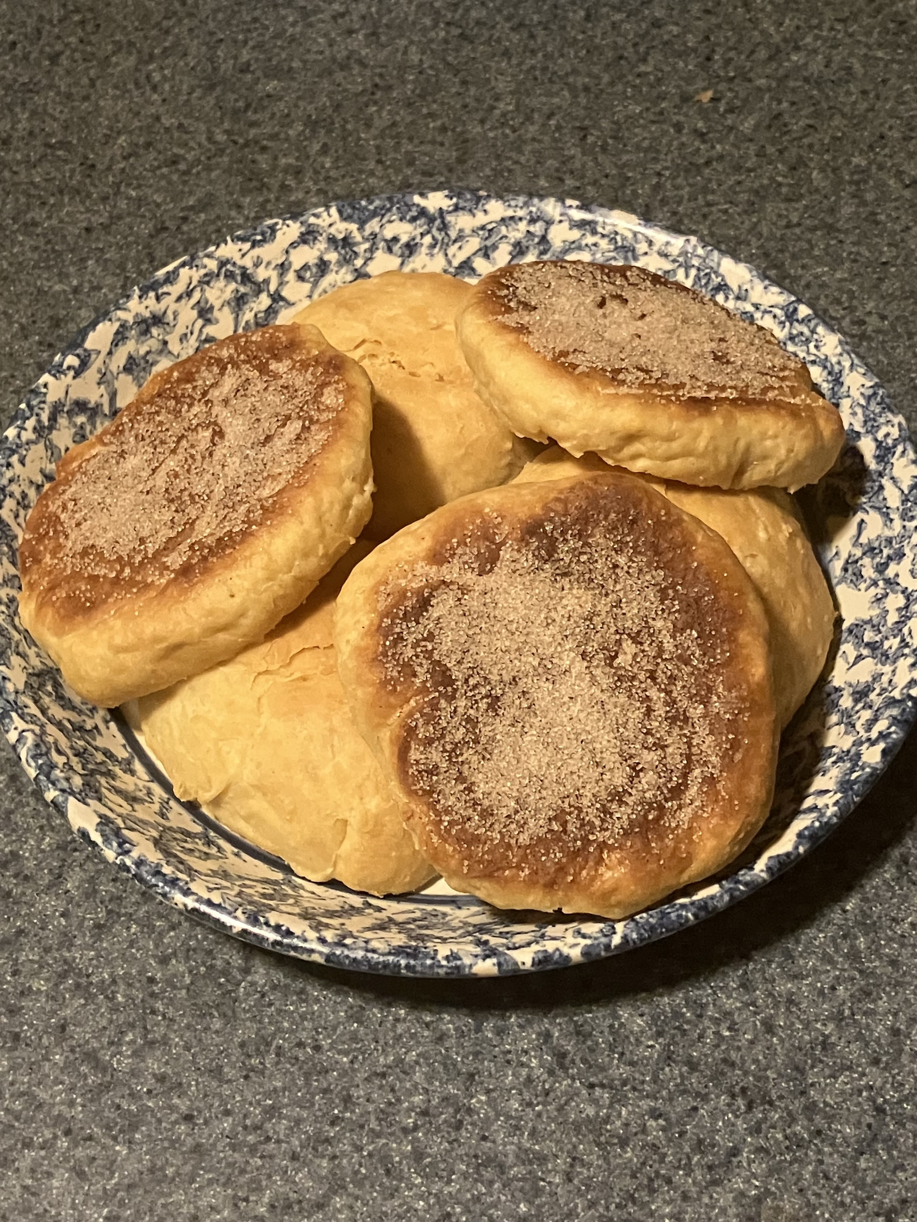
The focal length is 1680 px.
Seen from the camera, the sugar-coated bread round located at <562, 692> lies at a depth of 14.5 in.
Seen from the camera, the stack of bread rounds located at <479, 585> lies at a depth of 14.8 in.
Seen from the camera, point <283, 733> lies at a depth of 15.2 in.
Seen from the camera, point <276, 650> lies at a depth of 15.5 in.
Seen from the camera, point <96, 483> lies at a depth of 16.3 in.
